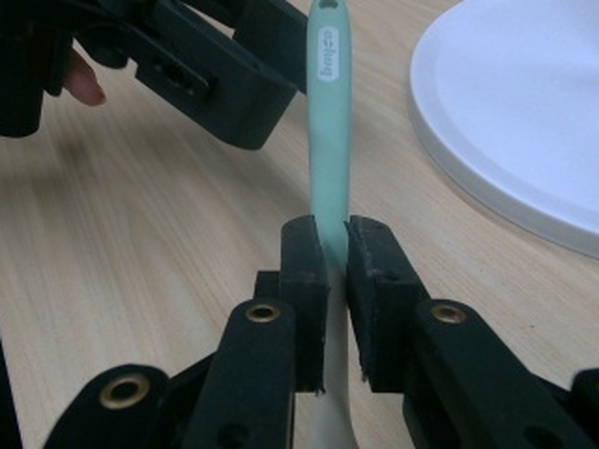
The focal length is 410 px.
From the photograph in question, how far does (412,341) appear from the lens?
71 mm

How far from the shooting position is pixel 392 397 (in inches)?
5.17

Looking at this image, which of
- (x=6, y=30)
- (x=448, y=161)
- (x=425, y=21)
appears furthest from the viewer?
(x=425, y=21)

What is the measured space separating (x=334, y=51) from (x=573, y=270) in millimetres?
118

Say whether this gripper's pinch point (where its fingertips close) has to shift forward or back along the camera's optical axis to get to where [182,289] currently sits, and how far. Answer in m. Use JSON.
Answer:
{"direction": "forward", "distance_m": 0.052}

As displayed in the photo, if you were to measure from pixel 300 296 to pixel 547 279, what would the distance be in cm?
12.0

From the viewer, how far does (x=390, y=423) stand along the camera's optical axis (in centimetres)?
12.7

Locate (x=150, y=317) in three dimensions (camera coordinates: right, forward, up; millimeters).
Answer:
(-58, 159, -36)

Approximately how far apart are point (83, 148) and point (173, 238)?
92mm

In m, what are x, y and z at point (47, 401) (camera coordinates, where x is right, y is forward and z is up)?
(-0.090, 0.143, -0.063)

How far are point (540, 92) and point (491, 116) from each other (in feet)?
0.10

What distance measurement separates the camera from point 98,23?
97 millimetres

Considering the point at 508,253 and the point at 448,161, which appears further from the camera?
the point at 448,161

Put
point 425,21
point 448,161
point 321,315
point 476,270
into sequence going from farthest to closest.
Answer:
1. point 425,21
2. point 448,161
3. point 476,270
4. point 321,315

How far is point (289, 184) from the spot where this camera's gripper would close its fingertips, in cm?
8.3

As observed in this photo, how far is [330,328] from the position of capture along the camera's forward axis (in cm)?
9.0

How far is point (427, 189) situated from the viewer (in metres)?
0.18

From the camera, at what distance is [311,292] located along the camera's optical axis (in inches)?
2.81

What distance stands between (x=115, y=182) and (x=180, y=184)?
3.6 centimetres

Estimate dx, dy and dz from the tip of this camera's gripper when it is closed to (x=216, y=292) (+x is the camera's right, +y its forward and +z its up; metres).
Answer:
(-0.041, 0.049, -0.021)

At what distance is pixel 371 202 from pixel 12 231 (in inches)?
6.72

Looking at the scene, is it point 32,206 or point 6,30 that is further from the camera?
point 32,206

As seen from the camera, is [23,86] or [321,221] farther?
[23,86]

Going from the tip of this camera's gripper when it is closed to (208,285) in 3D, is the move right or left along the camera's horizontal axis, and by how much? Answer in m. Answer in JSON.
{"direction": "left", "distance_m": 0.045}

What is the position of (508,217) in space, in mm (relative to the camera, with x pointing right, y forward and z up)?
(84, 164, 3)

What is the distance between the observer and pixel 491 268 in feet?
0.51

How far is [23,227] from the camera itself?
0.19m
